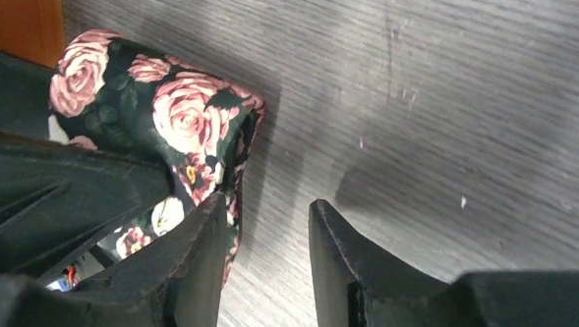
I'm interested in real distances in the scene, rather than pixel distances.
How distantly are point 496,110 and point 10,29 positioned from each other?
22.6 centimetres

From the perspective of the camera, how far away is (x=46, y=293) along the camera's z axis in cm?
3.8

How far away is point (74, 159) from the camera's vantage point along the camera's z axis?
0.130 meters

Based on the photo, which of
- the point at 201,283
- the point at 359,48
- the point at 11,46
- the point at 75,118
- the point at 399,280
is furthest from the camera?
the point at 11,46

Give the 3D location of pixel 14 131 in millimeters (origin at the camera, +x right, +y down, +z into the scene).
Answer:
(-134, -16, 200)

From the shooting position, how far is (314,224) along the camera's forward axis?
0.132m

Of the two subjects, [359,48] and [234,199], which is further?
[234,199]

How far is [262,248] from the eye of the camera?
7.50 inches

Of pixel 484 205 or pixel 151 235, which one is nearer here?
pixel 484 205

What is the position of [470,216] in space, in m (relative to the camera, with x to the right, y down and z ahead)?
(0.051, 0.015, 0.122)

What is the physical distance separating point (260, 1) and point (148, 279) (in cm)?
9.9

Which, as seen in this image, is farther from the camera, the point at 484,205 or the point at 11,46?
the point at 11,46

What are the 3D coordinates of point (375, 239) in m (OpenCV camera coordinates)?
(0.029, 0.026, 0.148)

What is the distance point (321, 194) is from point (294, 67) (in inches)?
1.84

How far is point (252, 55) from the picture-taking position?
0.150 m

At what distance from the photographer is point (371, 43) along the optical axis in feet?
0.395

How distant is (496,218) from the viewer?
4.61 inches

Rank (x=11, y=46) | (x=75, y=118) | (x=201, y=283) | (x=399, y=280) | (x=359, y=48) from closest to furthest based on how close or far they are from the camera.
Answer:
(x=399, y=280) < (x=201, y=283) < (x=359, y=48) < (x=75, y=118) < (x=11, y=46)

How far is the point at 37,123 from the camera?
20.4 centimetres

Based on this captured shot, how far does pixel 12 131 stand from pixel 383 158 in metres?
0.177

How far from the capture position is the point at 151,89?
145 mm

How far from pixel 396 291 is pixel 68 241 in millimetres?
115

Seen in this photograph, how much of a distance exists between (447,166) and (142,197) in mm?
101
